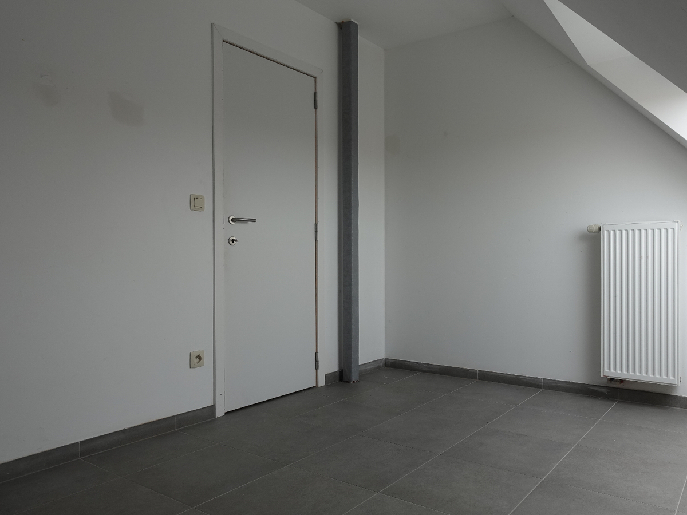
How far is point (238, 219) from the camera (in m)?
2.841
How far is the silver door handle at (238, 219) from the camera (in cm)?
286.6
